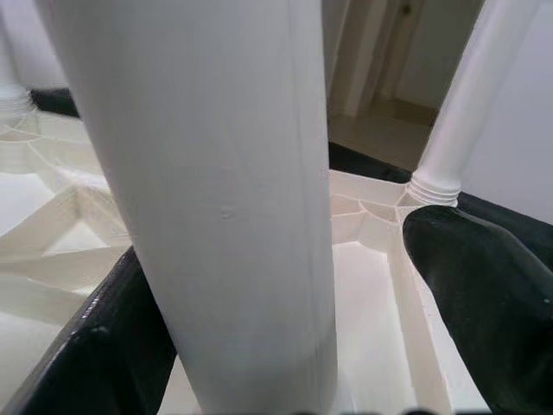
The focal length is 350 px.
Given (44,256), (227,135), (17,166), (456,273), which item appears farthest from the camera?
(17,166)

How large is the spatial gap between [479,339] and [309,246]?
38 mm

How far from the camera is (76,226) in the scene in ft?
0.89

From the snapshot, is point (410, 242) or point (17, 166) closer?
point (410, 242)

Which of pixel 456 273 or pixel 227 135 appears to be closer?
pixel 227 135

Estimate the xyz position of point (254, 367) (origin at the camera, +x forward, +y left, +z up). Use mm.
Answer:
(65, 4, -31)

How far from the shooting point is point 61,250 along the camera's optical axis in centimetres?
25.0

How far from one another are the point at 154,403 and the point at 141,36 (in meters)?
0.06

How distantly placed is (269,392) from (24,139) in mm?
386

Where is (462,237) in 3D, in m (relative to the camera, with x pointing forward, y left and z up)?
(0.074, -0.039, -0.007)

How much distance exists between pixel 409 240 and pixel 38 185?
330mm

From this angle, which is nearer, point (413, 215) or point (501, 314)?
point (501, 314)

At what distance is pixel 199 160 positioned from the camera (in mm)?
52

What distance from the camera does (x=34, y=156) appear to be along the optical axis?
1.090ft

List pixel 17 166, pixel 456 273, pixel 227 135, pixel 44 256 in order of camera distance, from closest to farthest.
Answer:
pixel 227 135, pixel 456 273, pixel 44 256, pixel 17 166

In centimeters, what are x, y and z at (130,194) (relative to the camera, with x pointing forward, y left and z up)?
(5.5, 2.3, 0.2)

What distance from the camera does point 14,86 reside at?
0.35 meters

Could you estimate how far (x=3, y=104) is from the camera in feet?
1.14

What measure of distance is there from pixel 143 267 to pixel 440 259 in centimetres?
6.5

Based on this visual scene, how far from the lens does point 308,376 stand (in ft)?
0.24

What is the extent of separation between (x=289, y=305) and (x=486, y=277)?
0.04 m

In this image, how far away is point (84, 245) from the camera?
258 millimetres

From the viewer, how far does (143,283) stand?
68 millimetres
